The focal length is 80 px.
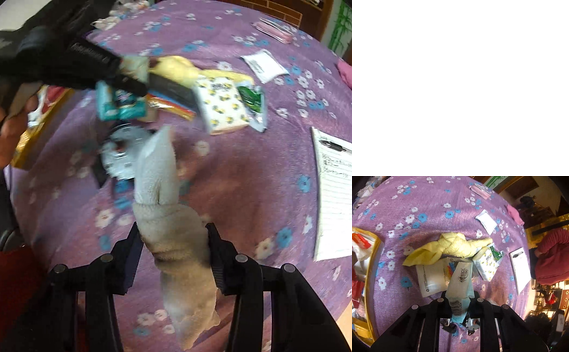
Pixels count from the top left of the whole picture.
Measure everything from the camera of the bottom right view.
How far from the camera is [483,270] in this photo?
179mm

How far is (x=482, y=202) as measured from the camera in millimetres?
270

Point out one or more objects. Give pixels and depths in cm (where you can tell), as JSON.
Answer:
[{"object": "pink pouch", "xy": [480, 189]}, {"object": "knotted yellow towel", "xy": [452, 246], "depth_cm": 14.7}, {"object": "pink cloth", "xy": [514, 214], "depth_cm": 34.7}, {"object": "white sachet", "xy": [486, 221], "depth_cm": 24.4}, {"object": "purple floral tablecloth", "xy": [428, 203], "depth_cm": 17.5}, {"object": "lined notepad", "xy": [519, 268], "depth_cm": 30.0}]

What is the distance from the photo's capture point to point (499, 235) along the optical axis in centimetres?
27.5

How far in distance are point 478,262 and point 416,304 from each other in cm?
15.6

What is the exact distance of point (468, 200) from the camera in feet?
0.780

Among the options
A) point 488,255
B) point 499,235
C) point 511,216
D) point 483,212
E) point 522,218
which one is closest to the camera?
point 488,255

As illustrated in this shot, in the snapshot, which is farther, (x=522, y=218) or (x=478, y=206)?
(x=522, y=218)

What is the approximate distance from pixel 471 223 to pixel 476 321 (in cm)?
24.4

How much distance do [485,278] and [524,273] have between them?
273 mm

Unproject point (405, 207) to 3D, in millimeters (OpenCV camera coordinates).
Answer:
(-143, -153, 148)

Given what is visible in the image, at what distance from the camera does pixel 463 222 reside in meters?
0.208

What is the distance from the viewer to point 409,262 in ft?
0.455

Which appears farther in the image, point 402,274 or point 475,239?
point 475,239

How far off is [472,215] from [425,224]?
15.1 centimetres

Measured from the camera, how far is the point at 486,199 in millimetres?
285

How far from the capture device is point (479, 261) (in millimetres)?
165

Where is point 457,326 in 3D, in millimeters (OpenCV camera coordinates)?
(-4, 141, 153)
